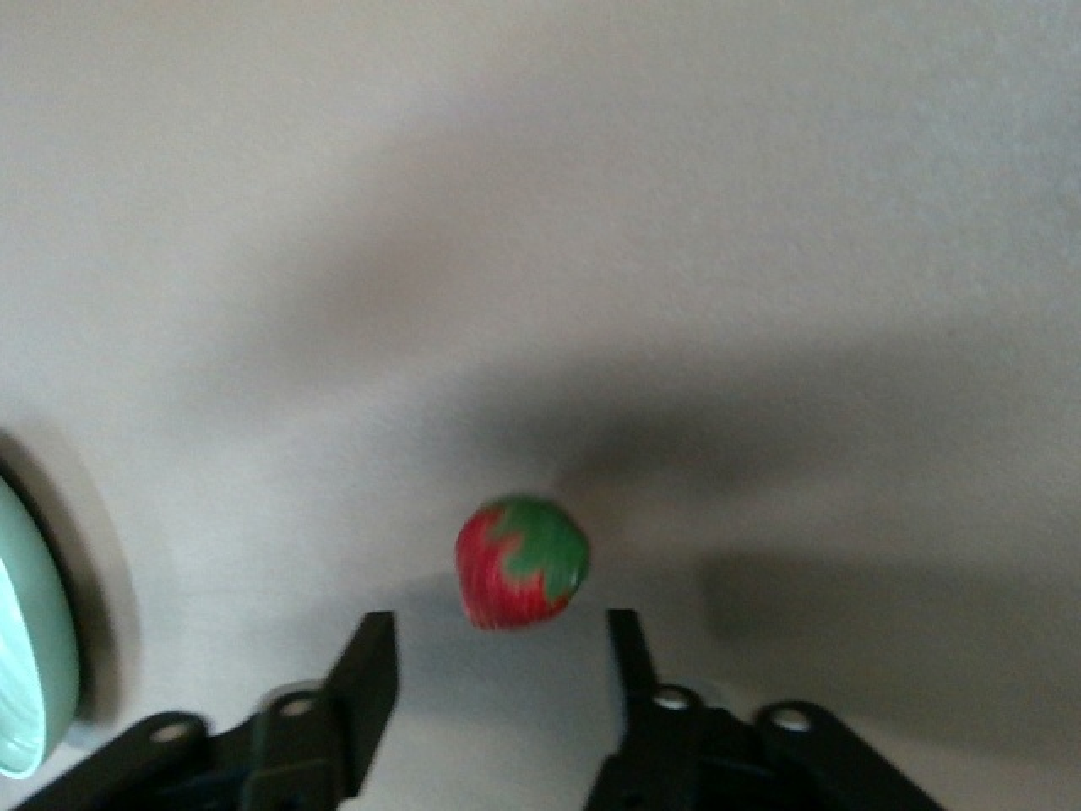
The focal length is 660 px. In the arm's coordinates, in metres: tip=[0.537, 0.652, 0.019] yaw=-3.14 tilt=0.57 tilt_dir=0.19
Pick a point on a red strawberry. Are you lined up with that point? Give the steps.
Red strawberry: pixel (524, 553)
Spot straight below the gripper: (545, 608)
Offset right in the image ≈ 0.008 m, after correcting for the viewing angle (in raw pixels, the point is left of the landing spot)
Offset up in the image ≈ 0.028 m
Image right, in the arm's axes = (cos(yaw), sin(yaw)) = (cos(-3.14), sin(-3.14)) = (-1.000, -0.002)
Image up, in the arm's axes = (-sin(yaw), cos(yaw)) = (0.002, -1.000)
Move = offset right × image right + offset up × image up = 0.008 × (-1.000, -0.002) + 0.028 × (0.002, -1.000) = (-0.008, -0.028) m
New position = tip + move = (0.537, 0.652) + (-0.008, -0.028) = (0.529, 0.624) m
Length of the move = √((-0.008)² + (-0.028)²) = 0.029 m
Lined up (within 0.02 m)? 0.029 ≥ 0.02, so no
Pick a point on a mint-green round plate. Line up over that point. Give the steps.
Mint-green round plate: pixel (39, 654)
Spot straight below the gripper: (545, 608)
Offset right in the image ≈ -0.273 m
Offset up in the image ≈ -0.089 m
Image right, in the arm's axes = (cos(yaw), sin(yaw)) = (cos(-3.14), sin(-3.14)) = (-1.000, -0.002)
Image up, in the arm's axes = (-sin(yaw), cos(yaw)) = (0.002, -1.000)
Move = offset right × image right + offset up × image up = -0.273 × (-1.000, -0.002) + (-0.089) × (0.002, -1.000) = (0.273, 0.090) m
New position = tip + move = (0.537, 0.652) + (0.273, 0.090) = (0.810, 0.742) m
Length of the move = √(0.273² + 0.090²) = 0.287 m
Lined up already (within 0.02 m)? 0.287 ≥ 0.02, so no
